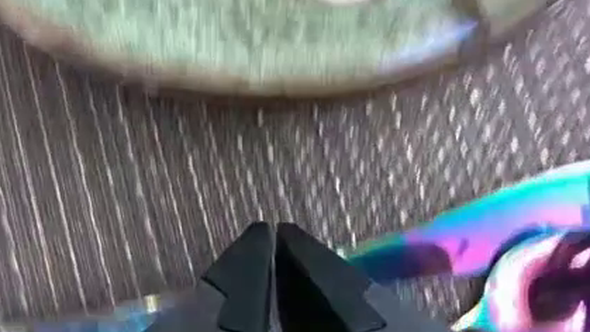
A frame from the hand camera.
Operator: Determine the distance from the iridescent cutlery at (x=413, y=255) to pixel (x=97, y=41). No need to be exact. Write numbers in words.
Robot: Ten centimetres.
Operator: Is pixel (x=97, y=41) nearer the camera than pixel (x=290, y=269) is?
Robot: No.
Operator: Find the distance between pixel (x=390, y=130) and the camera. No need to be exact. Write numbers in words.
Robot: Thirteen centimetres.
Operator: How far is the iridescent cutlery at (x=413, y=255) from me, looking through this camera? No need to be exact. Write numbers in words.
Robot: Twelve centimetres.
